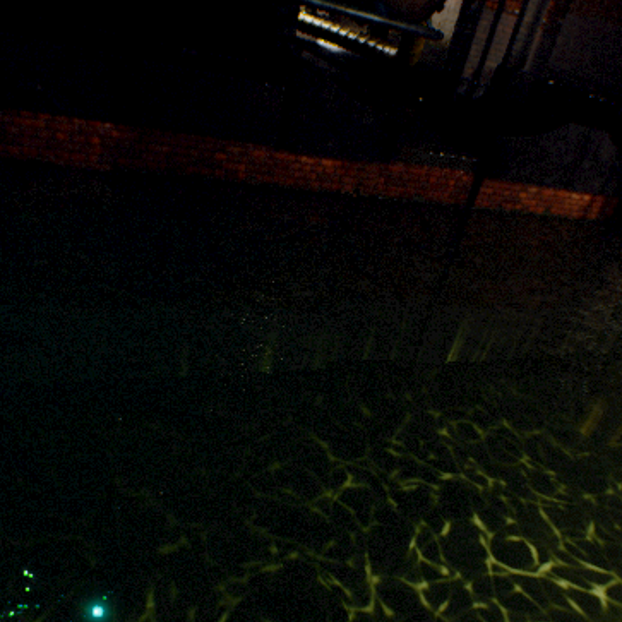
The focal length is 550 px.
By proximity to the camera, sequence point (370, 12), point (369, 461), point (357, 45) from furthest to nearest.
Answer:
point (357, 45) > point (369, 461) > point (370, 12)

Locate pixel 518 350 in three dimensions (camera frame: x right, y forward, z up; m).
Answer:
(4.30, 11.02, -0.85)

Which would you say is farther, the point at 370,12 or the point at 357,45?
the point at 357,45

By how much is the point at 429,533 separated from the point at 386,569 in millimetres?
965

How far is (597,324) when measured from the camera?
38.9ft

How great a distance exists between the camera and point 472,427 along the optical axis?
976cm

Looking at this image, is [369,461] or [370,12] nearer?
[370,12]

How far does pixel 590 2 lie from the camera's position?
14155 millimetres

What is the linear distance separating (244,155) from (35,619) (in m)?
5.78

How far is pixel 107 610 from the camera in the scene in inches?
237

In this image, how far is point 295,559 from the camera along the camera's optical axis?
23.0 ft

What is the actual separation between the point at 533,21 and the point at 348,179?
16.6ft

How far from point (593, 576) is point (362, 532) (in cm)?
358

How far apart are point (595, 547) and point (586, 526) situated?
41 cm

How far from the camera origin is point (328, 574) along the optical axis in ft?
22.7

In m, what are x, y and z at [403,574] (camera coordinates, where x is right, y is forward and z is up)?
(1.30, 7.25, -3.68)

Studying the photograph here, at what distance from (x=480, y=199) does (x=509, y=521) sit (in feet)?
16.9

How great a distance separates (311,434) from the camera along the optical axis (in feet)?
28.3

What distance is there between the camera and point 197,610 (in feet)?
20.5

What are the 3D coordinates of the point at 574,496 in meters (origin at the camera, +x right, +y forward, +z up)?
(4.67, 9.16, -3.29)

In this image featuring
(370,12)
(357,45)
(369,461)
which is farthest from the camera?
(357,45)

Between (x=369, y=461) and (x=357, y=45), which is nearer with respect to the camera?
(x=369, y=461)

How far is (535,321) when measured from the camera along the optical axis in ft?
35.2
